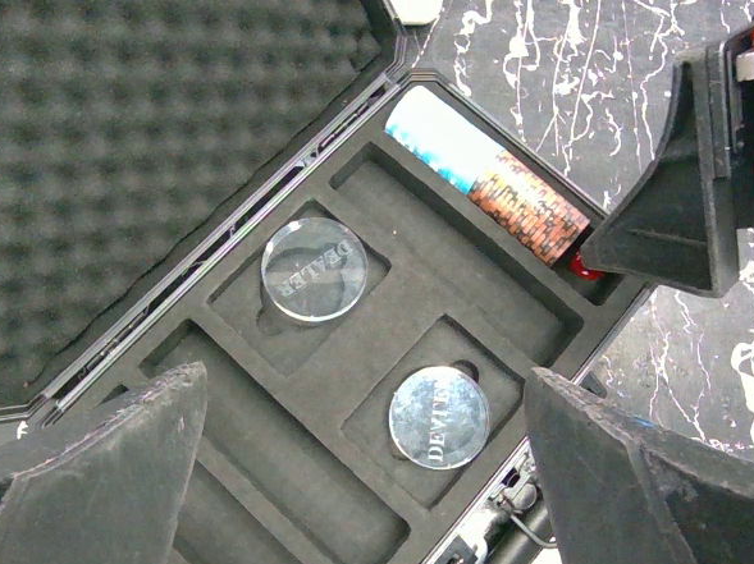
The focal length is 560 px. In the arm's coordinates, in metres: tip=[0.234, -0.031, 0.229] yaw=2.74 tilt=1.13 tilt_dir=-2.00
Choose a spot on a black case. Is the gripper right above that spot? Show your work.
Black case: pixel (315, 521)
Spot straight below the gripper: (349, 417)
Offset right in the image ≈ -0.017 m
Offset up in the image ≈ -0.056 m
Image right, in the arm's axes = (cos(yaw), sin(yaw)) = (cos(2.74), sin(2.74)) = (-0.920, 0.391)
Image up, in the arm's axes = (-sin(yaw), cos(yaw)) = (-0.391, -0.920)
Move = offset right * image right + offset up * image up = -0.017 * (-0.920, 0.391) + (-0.056) * (-0.391, -0.920) = (0.038, 0.045) m
New position = tip + move = (0.234, -0.031) + (0.038, 0.045) = (0.272, 0.014) m
Distance to move = sqrt(0.038^2 + 0.045^2) = 0.059 m
Lined up (within 0.02 m)? 0.059 >= 0.02, so no
